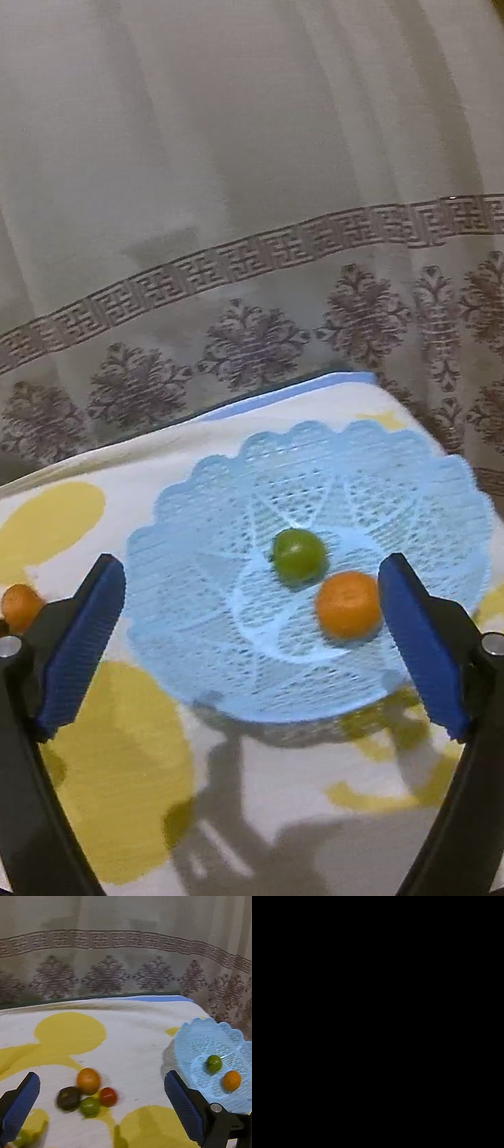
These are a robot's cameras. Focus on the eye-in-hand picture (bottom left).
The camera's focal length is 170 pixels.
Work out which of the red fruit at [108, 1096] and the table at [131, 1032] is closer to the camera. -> The red fruit.
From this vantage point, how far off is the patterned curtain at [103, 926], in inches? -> The camera is 14.5 inches from the patterned curtain at [103, 926].
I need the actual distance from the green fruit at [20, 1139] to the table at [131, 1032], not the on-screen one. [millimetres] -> Roughly 288 millimetres.
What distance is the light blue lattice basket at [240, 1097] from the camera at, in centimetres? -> Estimated at 20.9 centimetres.
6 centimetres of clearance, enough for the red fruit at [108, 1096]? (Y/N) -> Y
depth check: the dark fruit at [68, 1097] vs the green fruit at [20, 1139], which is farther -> The more distant is the dark fruit.
